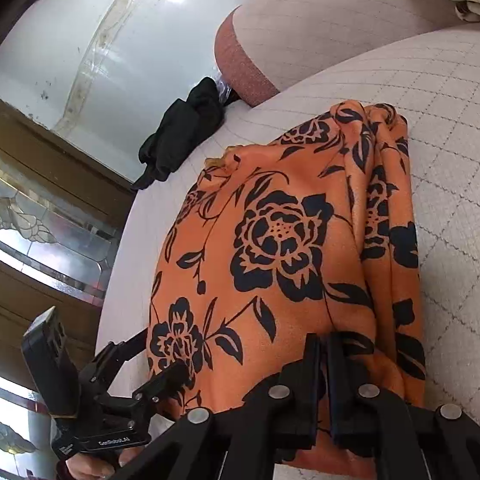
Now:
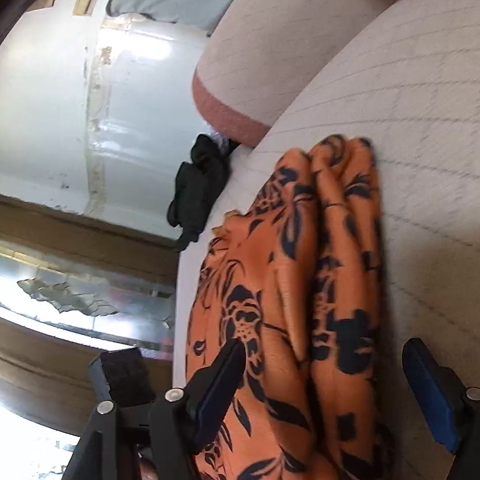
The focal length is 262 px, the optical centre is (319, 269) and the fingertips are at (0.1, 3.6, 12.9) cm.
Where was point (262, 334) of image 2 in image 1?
[318, 228]
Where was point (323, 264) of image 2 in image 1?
[374, 188]
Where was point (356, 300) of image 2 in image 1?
[409, 215]
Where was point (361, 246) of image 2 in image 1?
[407, 184]
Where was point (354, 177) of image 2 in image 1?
[399, 138]
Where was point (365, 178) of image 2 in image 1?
[405, 142]
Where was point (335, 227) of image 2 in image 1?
[391, 163]
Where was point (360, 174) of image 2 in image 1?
[403, 137]
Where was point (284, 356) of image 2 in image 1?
[352, 245]
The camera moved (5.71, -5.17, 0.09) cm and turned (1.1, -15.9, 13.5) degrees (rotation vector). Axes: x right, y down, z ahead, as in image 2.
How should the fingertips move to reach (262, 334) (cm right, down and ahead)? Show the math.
In image 1: (318, 228)
Lens distortion: small
With the camera's turn undone = (318, 228) rotated by (-1.1, 15.9, -13.5) degrees = (382, 225)
Disparity in x = 382 - 262 = 120 px
Pixels from centre = 382 - 319 = 63 px
Depth = (focal length * move right - pixels from centre * move ahead) / disparity = (262 * 5.71 - 63 * 0.09) / 120 = (1496.02 - 5.67) / 120 = 1490.35 / 120 = 12.4 cm
Right of the camera ≈ -2.8 cm
Down from the camera ≈ 3.2 cm
Offset = (right, down, depth) - fingertips = (-2.8, 3.2, 12.4) - (0.1, 3.6, 12.9) = (-2.9, -0.4, -0.5) cm
If I closed now, would that point be between the fingertips? maybe
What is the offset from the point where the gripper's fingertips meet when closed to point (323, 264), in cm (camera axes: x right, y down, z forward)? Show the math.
In image 1: (374, 188)
Lens distortion: small
With the camera's turn undone = (374, 188) rotated by (-1.1, 15.9, -13.5) degrees = (433, 166)
Disparity in x = 433 - 323 = 110 px
Pixels from centre = 433 - 319 = 114 px
Depth = (focal length * move right - pixels from centre * move ahead) / disparity = (262 * 5.71 - 114 * 0.09) / 110 = (1496.02 - 10.26) / 110 = 1485.76 / 110 = 13.5 cm
Right of the camera = (x - centre x) * depth / focal length = (323 - 319) * 13.5 / 262 = 0.2 cm
Down from the camera = (y - centre y) * depth / focal length = (264 - 269) * 13.5 / 262 = -0.3 cm
Offset = (right, down, depth) - fingertips = (0.2, -0.3, 13.5) - (0.1, 3.6, 12.9) = (0.1, -3.9, 0.6) cm
If I closed now, would that point be between the fingertips? no
